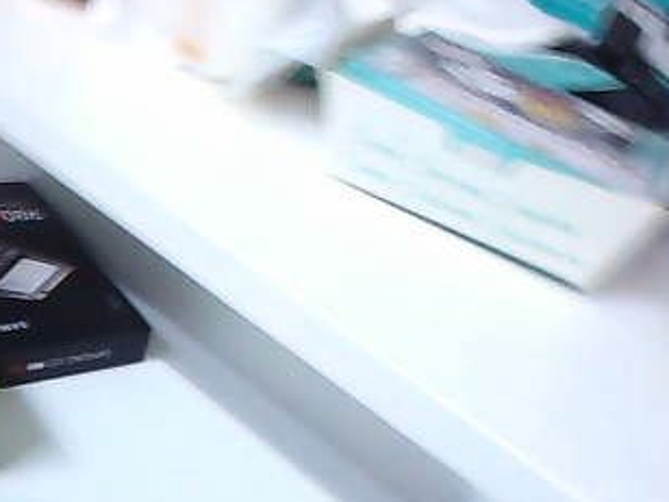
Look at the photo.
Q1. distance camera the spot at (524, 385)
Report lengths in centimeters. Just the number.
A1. 28.9

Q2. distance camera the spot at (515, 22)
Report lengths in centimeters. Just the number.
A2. 60.9

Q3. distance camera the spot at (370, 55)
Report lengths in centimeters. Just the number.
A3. 36.5

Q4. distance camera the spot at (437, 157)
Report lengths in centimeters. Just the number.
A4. 34.3

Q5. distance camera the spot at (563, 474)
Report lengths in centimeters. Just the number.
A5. 25.6

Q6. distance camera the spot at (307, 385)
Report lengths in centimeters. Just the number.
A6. 47.4

